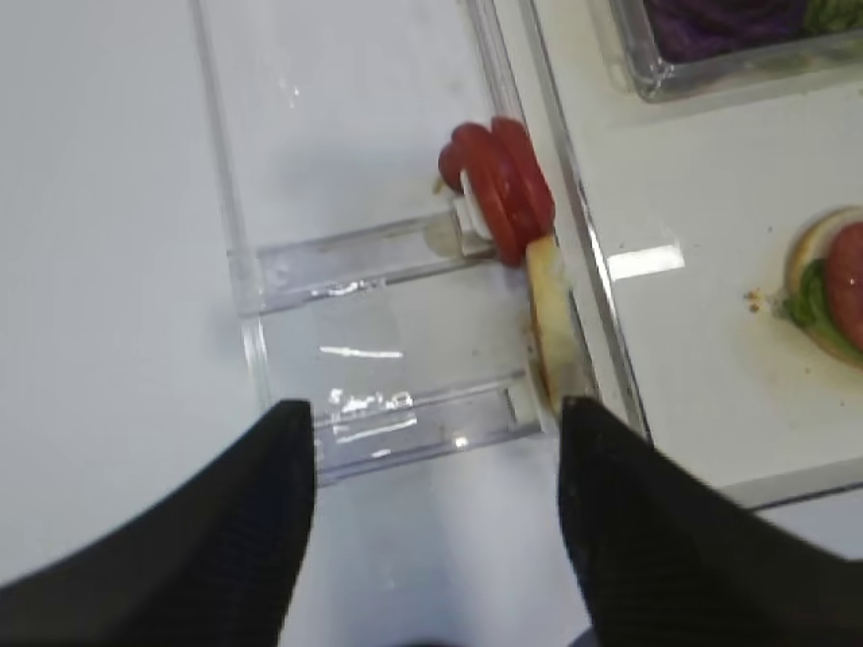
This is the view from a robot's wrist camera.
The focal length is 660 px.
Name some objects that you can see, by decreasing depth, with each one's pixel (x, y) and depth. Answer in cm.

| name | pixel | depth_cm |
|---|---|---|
| white cutting board | [697, 205] | 37.9 |
| clear plastic container | [362, 297] | 37.5 |
| purple cabbage | [685, 30] | 36.8 |
| bread slice | [815, 243] | 35.6 |
| clear plastic container | [656, 78] | 35.4 |
| red tomato slice | [451, 165] | 34.7 |
| green lettuce | [808, 309] | 34.2 |
| red tomato slice | [511, 134] | 33.5 |
| red tomato slice | [473, 142] | 33.1 |
| red tomato slice | [480, 163] | 32.4 |
| bread slice | [552, 318] | 28.5 |

